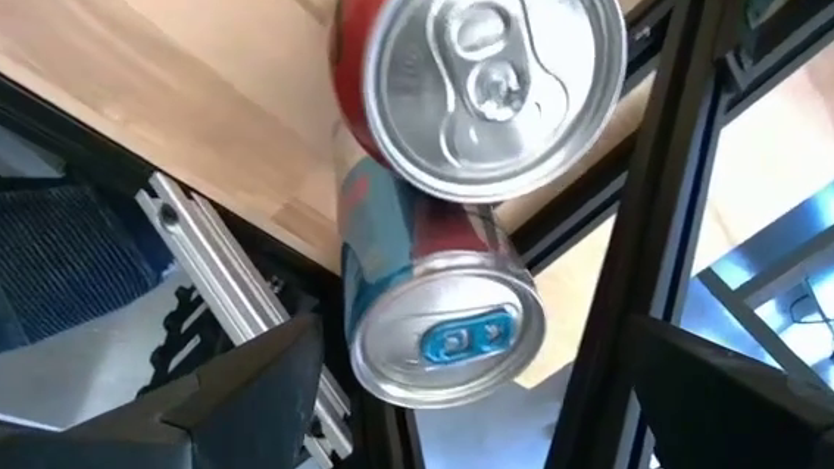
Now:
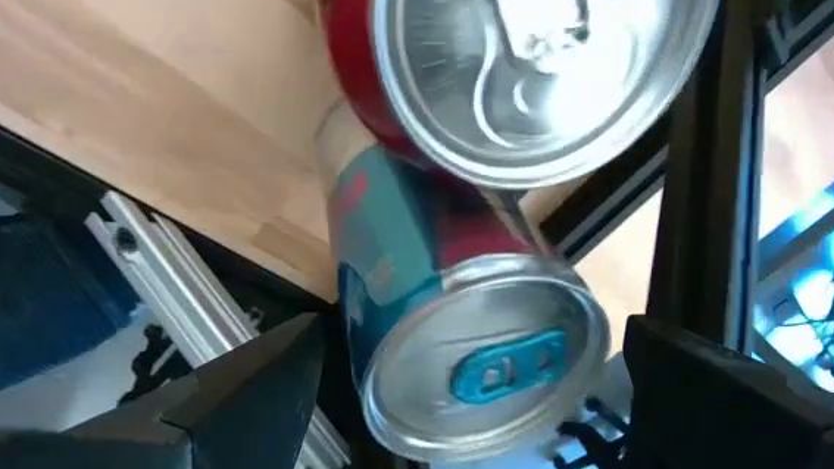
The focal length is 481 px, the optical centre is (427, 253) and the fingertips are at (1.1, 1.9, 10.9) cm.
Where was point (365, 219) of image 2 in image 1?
[363, 212]
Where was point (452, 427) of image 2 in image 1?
[423, 380]
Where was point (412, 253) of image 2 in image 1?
[395, 244]
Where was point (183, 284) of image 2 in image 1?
[215, 255]
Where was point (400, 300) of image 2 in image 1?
[383, 280]
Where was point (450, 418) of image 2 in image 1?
[421, 373]
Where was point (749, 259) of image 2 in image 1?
[680, 273]
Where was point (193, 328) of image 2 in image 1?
[223, 292]
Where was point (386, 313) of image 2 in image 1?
[372, 289]
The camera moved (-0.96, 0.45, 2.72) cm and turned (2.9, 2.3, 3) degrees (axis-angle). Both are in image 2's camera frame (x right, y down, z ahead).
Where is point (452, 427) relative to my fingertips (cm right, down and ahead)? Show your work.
Same point in image 1: (423, 380)
Lens distortion: small
Corrected for the turn = (423, 380) rotated by (-2.9, -2.3, -3) degrees = (411, 407)
Parallax in x = 411 - 452 = -41 px
Pixels from centre = 411 - 427 = -16 px
Depth = (focal length · move right - pixels from centre · move ahead) / parallax = (481 · (-0.96) - (-16) · 2.72) / (-41) = (-461.76 - (-43.52)) / (-41) = -418.24 / (-41) = 10.2 cm
Right of the camera = (x - centre x) · depth / focal length = (452 - 427) · 10.2 / 481 = 0.5 cm
Down from the camera = (y - centre y) · depth / focal length = (427 - 253) · 10.2 / 481 = 3.7 cm
From the fingertips = (right, down, depth) - fingertips = (0.5, 3.7, 10.2) - (1.1, 1.9, 10.9) = (-0.6, 1.8, -0.7) cm
Is that point where the fingertips would close? maybe
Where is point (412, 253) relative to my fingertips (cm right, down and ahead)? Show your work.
Same point in image 1: (395, 244)
Lens distortion: small
Corrected for the turn = (395, 244) rotated by (-2.9, -2.3, -3) degrees = (376, 271)
Parallax in x = 376 - 412 = -36 px
Pixels from centre = 376 - 427 = -51 px
Depth = (focal length · move right - pixels from centre · move ahead) / parallax = (481 · (-0.96) - (-51) · 2.72) / (-36) = (-461.76 - (-138.72)) / (-36) = -323.04 / (-36) = 9.0 cm
Right of the camera = (x - centre x) · depth / focal length = (412 - 427) · 9.0 / 481 = -0.3 cm
Down from the camera = (y - centre y) · depth / focal length = (253 - 253) · 9.0 / 481 = 0.0 cm
From the fingertips = (right, down, depth) - fingertips = (-0.3, 0.0, 9.0) - (1.1, 1.9, 10.9) = (-1.4, -1.9, -1.9) cm
Is that point where the fingertips would close? no
